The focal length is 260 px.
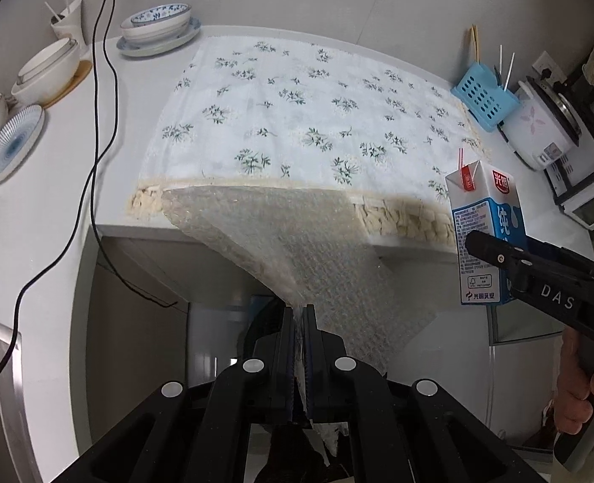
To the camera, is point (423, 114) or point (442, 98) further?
point (442, 98)

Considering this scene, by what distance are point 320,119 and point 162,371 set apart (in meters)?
0.703

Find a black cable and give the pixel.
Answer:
[96, 103]

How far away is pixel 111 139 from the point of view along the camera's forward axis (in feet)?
0.929

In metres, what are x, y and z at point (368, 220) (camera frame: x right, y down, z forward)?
(0.085, -0.026, 0.302)

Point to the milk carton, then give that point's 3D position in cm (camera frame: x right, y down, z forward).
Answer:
(488, 230), at (13.6, -1.0, 14.9)

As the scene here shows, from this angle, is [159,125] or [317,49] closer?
[159,125]

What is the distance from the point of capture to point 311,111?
0.360m

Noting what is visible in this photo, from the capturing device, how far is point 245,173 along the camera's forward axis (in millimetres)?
294

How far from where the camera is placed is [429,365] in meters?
1.097

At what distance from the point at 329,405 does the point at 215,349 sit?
3.282 ft

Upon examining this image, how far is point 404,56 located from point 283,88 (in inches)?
16.67

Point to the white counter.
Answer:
[38, 230]

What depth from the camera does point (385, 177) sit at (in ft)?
1.107

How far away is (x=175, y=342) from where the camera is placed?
72.3cm

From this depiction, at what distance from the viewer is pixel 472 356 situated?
1163 mm

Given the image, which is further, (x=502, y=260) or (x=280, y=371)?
(x=502, y=260)

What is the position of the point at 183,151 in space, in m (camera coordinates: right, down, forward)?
(-0.141, -0.113, 0.290)

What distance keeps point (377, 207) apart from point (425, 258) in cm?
10.9

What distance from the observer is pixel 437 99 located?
473mm
